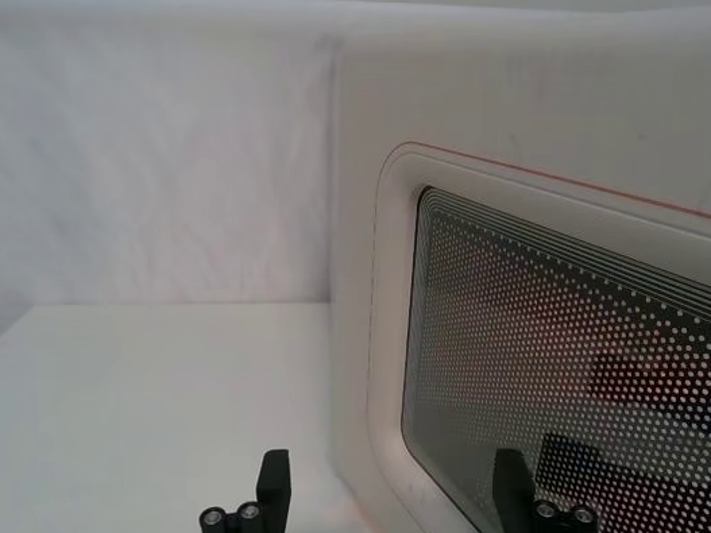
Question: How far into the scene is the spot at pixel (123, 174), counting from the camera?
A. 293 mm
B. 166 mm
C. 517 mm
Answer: C

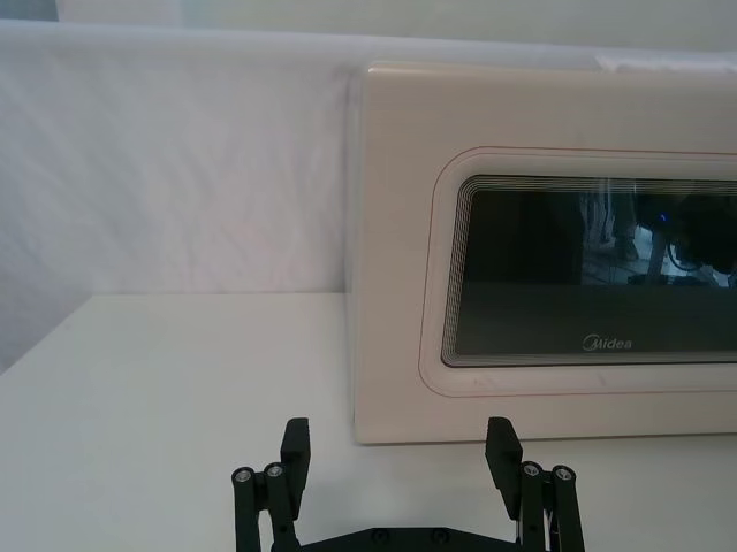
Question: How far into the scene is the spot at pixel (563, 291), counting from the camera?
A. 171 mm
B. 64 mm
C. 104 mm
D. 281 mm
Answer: D

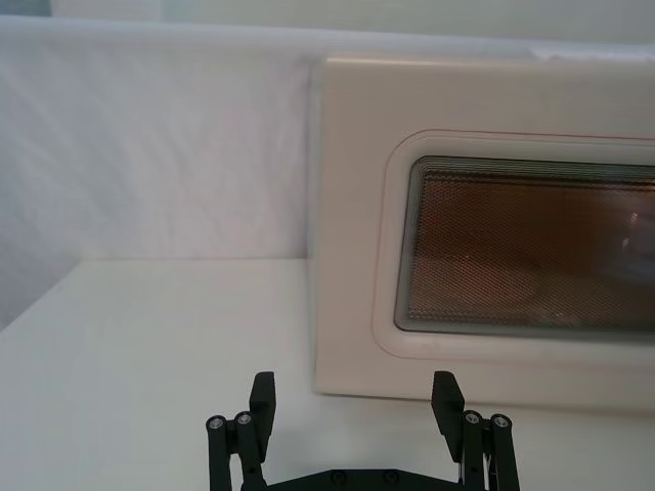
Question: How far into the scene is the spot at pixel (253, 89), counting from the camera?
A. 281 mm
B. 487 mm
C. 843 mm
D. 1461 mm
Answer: B

